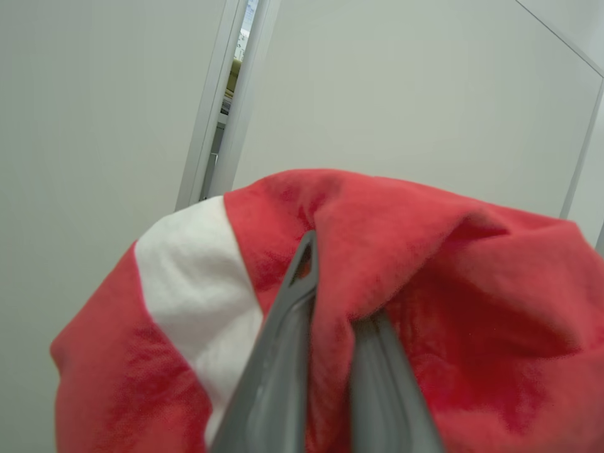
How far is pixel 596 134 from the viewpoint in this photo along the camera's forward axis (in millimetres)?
768

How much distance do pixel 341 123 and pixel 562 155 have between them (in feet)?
2.56

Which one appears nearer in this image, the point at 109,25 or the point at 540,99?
the point at 109,25

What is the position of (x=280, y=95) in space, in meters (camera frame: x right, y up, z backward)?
(-0.037, 0.222, -0.526)

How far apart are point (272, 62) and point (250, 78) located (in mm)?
46

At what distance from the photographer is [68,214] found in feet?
1.50

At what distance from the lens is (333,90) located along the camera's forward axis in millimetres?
556

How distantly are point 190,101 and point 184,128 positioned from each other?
42 millimetres

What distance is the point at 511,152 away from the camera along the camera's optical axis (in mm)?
773

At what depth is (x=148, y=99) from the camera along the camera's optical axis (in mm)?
463

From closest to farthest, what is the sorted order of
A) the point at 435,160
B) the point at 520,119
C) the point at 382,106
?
1. the point at 382,106
2. the point at 435,160
3. the point at 520,119

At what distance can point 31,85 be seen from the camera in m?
0.41

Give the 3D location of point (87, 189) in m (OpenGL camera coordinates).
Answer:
(-0.306, 0.053, -0.460)

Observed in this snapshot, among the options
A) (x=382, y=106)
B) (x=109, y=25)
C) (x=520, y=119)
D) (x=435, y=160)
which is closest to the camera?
(x=109, y=25)

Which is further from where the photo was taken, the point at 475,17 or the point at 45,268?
the point at 475,17

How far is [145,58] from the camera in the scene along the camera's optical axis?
45.0cm

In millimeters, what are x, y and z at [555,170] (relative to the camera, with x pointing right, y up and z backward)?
(782, 173, -866)

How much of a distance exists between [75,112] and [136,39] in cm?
13.1

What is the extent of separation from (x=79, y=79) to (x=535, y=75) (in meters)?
0.99

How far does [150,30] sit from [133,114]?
4.76 inches

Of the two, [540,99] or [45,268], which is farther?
[540,99]

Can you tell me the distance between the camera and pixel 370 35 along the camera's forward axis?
54.9 centimetres

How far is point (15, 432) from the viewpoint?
490mm
